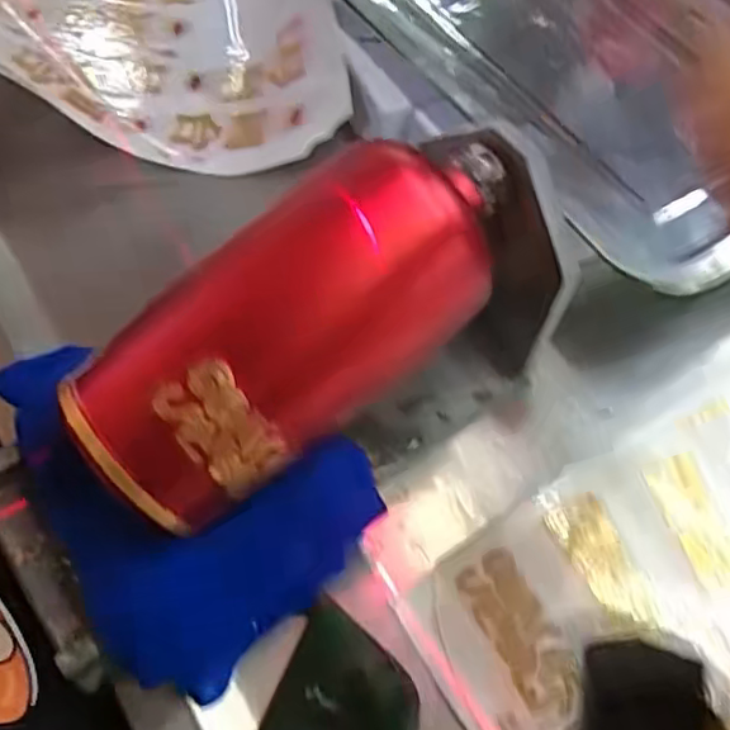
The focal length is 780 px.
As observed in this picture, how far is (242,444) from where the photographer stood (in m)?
0.276

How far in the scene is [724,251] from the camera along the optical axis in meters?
0.357

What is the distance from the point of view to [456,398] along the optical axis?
0.381m

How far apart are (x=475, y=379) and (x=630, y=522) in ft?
0.321

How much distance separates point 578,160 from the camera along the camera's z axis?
0.401 meters

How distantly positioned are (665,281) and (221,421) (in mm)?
218

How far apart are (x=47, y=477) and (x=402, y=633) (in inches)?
6.50

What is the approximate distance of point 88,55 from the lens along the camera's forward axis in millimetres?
520

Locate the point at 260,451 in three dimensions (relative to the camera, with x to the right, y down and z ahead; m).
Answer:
(-0.037, 0.031, 0.280)

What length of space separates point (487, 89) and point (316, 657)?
0.327 m

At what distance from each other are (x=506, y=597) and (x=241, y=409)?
0.148 metres

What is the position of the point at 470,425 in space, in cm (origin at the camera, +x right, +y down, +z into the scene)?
(5.2, 3.0, 38.3)

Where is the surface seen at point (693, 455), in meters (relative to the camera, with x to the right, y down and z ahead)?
(0.157, 0.043, 0.369)

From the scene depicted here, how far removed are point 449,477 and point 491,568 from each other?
0.052 metres

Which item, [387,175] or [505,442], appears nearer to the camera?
[387,175]

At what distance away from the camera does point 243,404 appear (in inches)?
10.65

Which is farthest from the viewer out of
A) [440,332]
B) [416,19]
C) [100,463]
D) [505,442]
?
[416,19]

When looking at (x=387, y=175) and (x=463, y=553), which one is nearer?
(x=387, y=175)

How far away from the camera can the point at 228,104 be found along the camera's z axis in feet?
1.600

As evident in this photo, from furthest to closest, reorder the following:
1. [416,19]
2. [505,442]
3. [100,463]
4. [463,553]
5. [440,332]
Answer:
[416,19]
[505,442]
[463,553]
[440,332]
[100,463]

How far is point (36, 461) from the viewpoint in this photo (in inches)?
13.03

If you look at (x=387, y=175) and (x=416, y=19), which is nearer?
(x=387, y=175)

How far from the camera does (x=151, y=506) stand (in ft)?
0.918
